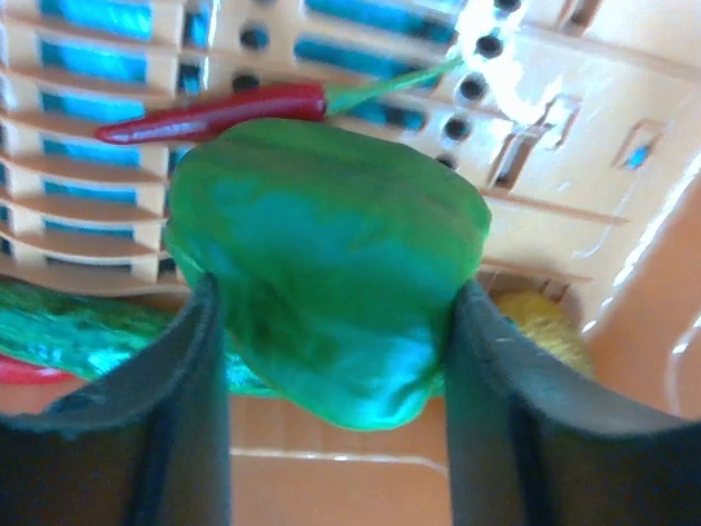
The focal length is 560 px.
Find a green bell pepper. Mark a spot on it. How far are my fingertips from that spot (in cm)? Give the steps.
Where the fingertips would meet: pixel (346, 287), depth ≈ 14.9 cm
Green bell pepper: pixel (335, 228), depth ≈ 12.8 cm
Forward = object depth - fingertip depth = 12.8 - 14.9 = -2.1 cm
Right of the fingertips ≈ -0.2 cm
Down from the fingertips ≈ -1.6 cm
Distance = √(forward² + right² + down²) = √((-2.1)² + (-0.2)² + (-1.6)²) = 2.6 cm
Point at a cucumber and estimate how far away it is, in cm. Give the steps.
Pixel: (69, 332)
Edges: (27, 360), (41, 288)
Size in pixels = √((41 - 27)² + (360 - 288)²) = 73 px
Physical size ≈ 2.5 cm
Distance = focal length · physical size / size in pixels = 560 · 2.5 / 73 = 19.2 cm
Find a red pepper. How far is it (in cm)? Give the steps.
Pixel: (194, 122)
Edges: (96, 137), (434, 78)
Size in pixels = √((434 - 96)² + (137 - 78)²) = 343 px
Physical size ≈ 11.5 cm
Distance = focal length · physical size / size in pixels = 560 · 11.5 / 343 = 18.8 cm
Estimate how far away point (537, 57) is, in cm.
19.2
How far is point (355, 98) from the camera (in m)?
0.19
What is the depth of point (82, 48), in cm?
17.1
